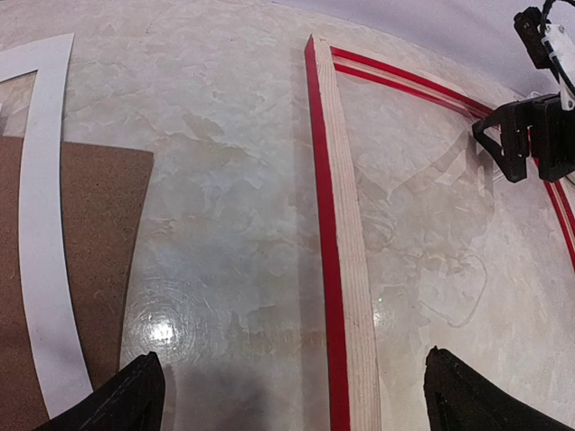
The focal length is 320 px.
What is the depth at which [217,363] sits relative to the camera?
0.422 feet

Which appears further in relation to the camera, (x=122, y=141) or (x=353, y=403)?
(x=122, y=141)

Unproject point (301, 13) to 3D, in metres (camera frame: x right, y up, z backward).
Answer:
(0.015, 0.217, -0.296)

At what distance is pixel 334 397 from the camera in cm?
13.0

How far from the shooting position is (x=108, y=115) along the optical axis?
170mm

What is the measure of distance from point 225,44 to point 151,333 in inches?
8.64

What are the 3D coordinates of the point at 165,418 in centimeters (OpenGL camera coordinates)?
(-5.2, -8.7, -11.0)

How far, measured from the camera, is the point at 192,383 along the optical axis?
12.1cm

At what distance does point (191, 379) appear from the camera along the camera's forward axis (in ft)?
0.401

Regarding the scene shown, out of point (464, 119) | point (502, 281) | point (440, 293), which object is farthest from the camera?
point (464, 119)

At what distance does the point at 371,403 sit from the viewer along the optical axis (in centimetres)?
11.9

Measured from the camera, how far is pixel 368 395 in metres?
0.120

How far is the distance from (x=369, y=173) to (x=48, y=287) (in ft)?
0.649

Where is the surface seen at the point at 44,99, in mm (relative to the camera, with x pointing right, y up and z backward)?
(-157, 75, -156)

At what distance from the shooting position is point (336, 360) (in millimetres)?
134

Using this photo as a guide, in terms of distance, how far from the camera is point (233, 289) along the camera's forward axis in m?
0.147

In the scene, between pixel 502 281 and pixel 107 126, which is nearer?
pixel 107 126

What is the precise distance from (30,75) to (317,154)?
8.64 inches

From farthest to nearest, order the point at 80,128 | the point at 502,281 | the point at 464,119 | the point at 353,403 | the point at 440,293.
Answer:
the point at 464,119, the point at 502,281, the point at 440,293, the point at 80,128, the point at 353,403

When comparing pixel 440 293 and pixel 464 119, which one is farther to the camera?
pixel 464 119

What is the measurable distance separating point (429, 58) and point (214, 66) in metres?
0.280

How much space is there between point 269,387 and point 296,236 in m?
0.079

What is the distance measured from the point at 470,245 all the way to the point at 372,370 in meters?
0.136
